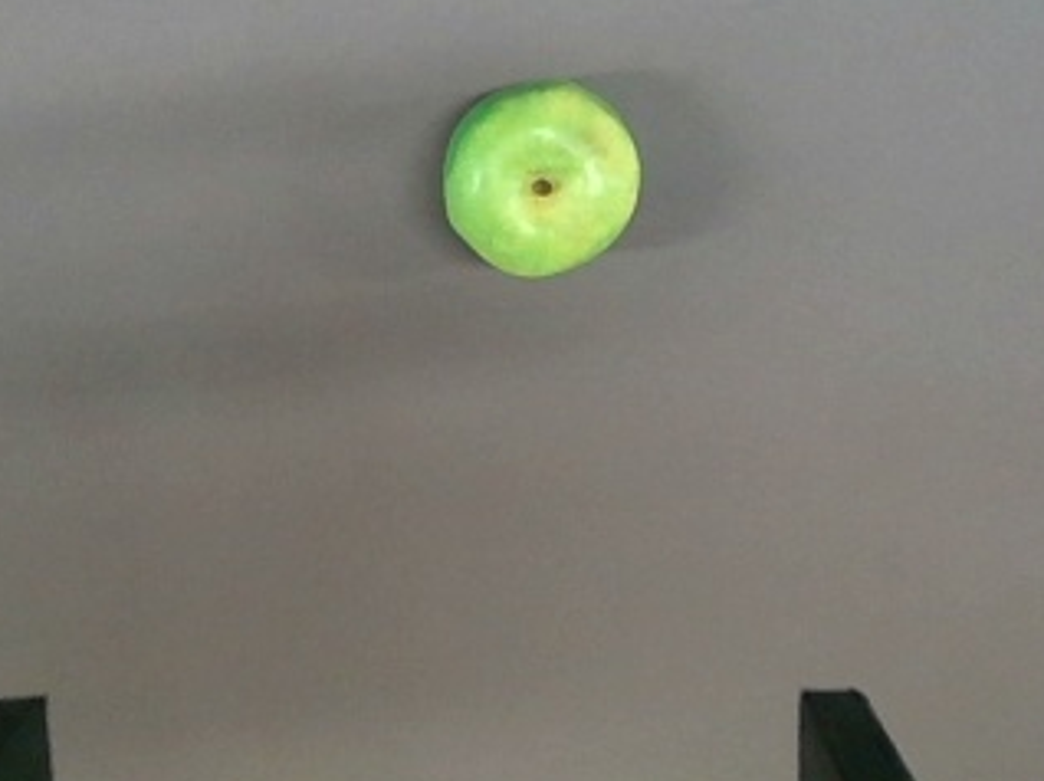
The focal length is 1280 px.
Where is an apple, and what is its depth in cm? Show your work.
Pixel: (543, 165)
Edge pixels: (444, 180), (638, 180)
Size in pixels = 638 − 444 = 194 px
Real size ≈ 7.7 cm
Distance from the camera = focal length × real size ÷ size in pixels = 1280 × 7.7 ÷ 194 = 50.8 cm
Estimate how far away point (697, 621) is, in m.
0.626
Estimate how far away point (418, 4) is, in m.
0.545
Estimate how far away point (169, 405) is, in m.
0.602
